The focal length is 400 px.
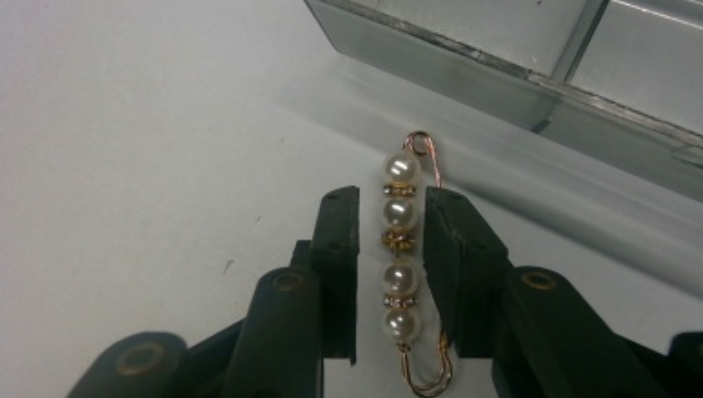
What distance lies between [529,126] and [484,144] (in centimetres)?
1.6

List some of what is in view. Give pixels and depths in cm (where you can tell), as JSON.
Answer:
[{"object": "clear box", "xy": [518, 60]}, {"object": "pearl pin", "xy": [400, 278], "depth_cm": 10.5}]

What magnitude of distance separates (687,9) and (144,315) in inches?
7.60

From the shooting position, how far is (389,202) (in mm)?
105

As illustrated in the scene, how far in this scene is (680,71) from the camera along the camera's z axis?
10.6cm

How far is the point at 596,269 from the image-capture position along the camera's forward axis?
110 millimetres

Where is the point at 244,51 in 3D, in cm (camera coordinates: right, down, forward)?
(-3.7, -5.1, 13.6)

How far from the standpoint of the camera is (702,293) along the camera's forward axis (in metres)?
0.104

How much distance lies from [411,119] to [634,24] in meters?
0.067

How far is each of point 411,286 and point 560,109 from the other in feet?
0.189

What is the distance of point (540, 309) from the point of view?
0.199 ft

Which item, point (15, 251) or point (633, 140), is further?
point (15, 251)

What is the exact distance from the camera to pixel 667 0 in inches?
4.23

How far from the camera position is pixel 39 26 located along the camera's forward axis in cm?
15.5

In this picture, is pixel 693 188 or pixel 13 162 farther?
pixel 13 162

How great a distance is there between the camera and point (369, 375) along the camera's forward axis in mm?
122

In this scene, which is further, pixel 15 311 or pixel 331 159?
pixel 15 311

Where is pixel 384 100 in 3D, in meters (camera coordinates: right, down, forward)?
(0.010, -0.031, 0.125)
